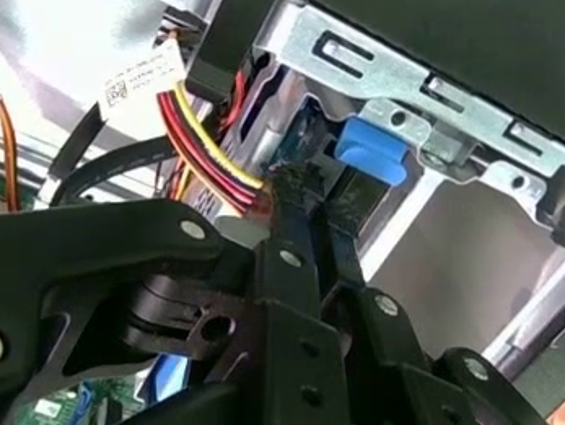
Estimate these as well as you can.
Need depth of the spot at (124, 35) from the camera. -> 28.6 cm.
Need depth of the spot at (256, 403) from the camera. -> 7.8 cm.
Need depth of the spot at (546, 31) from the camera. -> 12.9 cm.
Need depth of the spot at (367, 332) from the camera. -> 11.4 cm.
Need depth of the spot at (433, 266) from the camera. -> 25.3 cm.
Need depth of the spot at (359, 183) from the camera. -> 16.1 cm.
